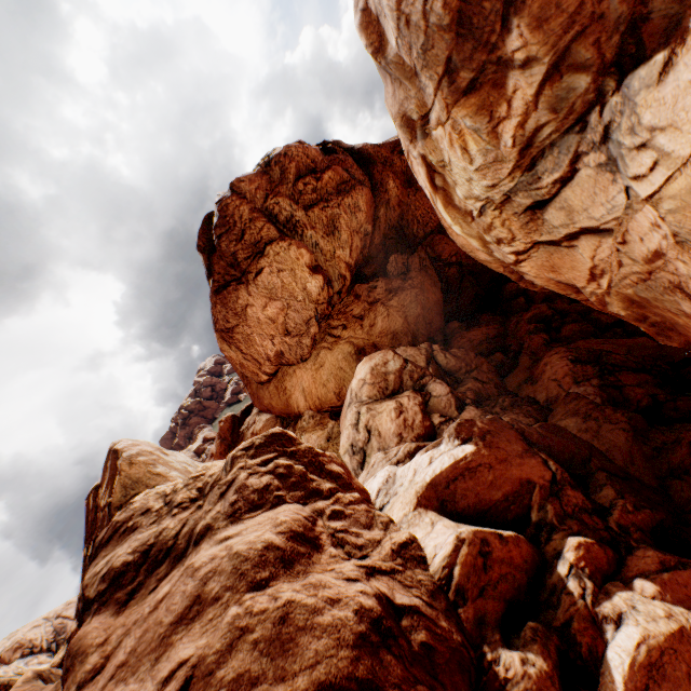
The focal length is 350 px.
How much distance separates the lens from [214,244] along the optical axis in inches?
1325

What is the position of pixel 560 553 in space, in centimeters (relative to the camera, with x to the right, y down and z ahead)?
(685, 661, 1099)

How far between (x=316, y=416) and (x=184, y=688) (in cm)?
2716

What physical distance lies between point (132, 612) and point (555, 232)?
1850 cm

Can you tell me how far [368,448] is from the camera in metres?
24.7

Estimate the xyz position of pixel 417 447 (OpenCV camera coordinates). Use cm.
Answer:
(378, 538, 1820)

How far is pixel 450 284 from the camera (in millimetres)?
37406

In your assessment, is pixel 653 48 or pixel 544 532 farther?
pixel 544 532

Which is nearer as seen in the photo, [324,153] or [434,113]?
[434,113]

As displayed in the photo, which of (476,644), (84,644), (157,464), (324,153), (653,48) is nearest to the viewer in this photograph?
(653,48)

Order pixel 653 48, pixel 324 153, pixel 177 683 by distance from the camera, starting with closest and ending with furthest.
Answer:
1. pixel 653 48
2. pixel 177 683
3. pixel 324 153

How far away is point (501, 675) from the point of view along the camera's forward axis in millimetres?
8961

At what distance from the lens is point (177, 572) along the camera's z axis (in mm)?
11992

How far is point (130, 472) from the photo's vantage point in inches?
1078

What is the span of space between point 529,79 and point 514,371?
26.3m

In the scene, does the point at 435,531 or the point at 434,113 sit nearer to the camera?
the point at 435,531

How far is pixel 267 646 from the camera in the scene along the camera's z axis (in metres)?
8.23

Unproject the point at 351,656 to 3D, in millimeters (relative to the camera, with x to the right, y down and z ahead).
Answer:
(135, 7061, 7832)

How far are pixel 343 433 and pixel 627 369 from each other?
792 inches

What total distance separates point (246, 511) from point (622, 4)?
17080 mm

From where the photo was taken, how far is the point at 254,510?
1330cm

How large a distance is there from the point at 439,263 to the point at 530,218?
1035 inches

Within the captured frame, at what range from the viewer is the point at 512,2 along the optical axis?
7848 mm
